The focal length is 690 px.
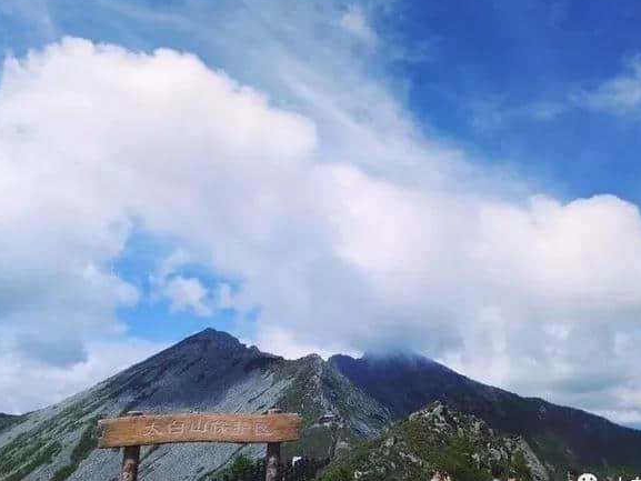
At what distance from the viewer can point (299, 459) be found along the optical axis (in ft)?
140

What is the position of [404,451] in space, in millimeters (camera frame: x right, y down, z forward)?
(5426, 13625, 44319)

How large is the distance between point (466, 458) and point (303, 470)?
12.0 metres

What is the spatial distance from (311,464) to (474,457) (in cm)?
1128

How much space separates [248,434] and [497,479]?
9.63 meters

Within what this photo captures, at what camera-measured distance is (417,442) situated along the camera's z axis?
46177 mm

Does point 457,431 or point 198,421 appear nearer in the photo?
point 198,421

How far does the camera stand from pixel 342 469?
38.0m

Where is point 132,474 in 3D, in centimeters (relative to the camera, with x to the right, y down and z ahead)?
(-597, 749, 2209)

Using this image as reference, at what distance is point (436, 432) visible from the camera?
49.2 metres

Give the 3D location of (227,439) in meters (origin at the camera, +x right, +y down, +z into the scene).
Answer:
(-2.98, 6.39, 22.15)

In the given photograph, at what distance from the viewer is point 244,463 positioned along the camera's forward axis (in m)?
63.3

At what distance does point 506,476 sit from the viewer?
43.5 metres

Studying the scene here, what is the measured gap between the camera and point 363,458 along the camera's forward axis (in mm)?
42648

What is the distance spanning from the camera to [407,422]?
50.3m

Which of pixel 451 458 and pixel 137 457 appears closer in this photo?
pixel 137 457

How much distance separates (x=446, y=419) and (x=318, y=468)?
34.0 ft

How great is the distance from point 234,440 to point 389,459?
2268 centimetres

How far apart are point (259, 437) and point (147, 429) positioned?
11.6 feet

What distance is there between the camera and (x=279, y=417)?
22.4 meters

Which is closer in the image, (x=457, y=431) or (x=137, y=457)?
(x=137, y=457)
